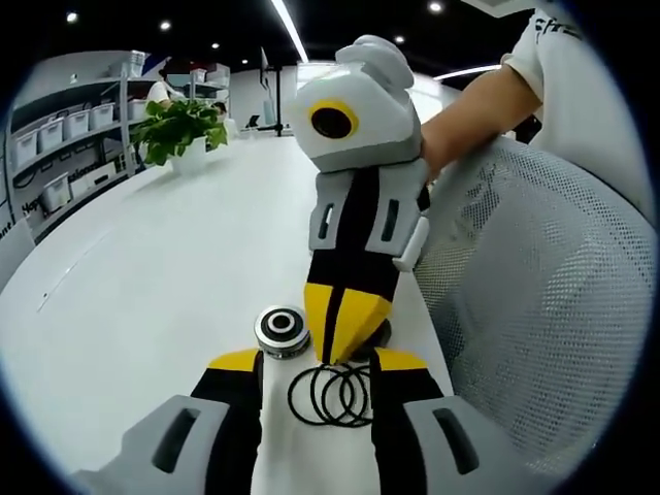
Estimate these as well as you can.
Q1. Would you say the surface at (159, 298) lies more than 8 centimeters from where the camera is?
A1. yep

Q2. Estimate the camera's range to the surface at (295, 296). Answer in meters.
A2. approximately 0.205 meters

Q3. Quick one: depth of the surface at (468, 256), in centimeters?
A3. approximately 20.1 centimeters

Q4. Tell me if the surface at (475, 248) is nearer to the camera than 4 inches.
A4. nope

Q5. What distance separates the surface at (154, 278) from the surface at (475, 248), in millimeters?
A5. approximately 375 millimeters

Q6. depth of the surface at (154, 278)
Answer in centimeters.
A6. approximately 20.8 centimeters

